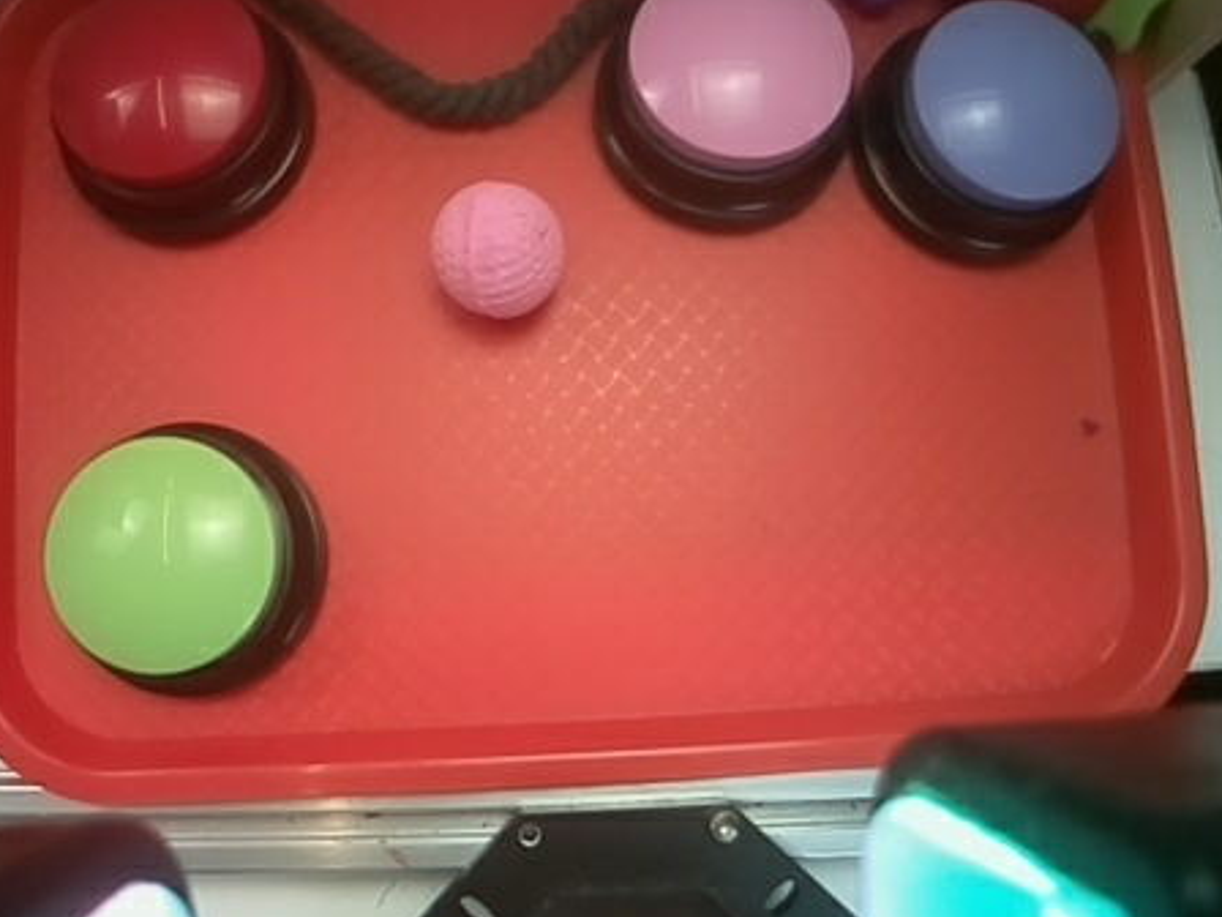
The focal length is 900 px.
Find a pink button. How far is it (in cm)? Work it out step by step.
Pixel: (735, 66)
Edges: (626, 65), (852, 65)
Apparent size = 852 - 626 = 226 px
Real size ≈ 7.0 cm
Depth = focal length × real size / apparent size = 900 × 7.0 / 226 = 27.9 cm
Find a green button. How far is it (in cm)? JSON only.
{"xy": [165, 555], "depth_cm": 26.0}
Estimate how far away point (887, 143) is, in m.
0.282
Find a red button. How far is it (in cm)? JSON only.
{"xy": [165, 88], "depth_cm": 26.9}
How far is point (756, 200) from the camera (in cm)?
28.4
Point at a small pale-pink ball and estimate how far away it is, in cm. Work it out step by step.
Pixel: (497, 246)
Edges: (487, 316), (509, 184)
Apparent size = √((509 - 487)² + (316 - 184)²) = 134 px
Real size ≈ 4.0 cm
Depth = focal length × real size / apparent size = 900 × 4.0 / 134 = 26.9 cm
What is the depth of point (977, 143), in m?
0.268
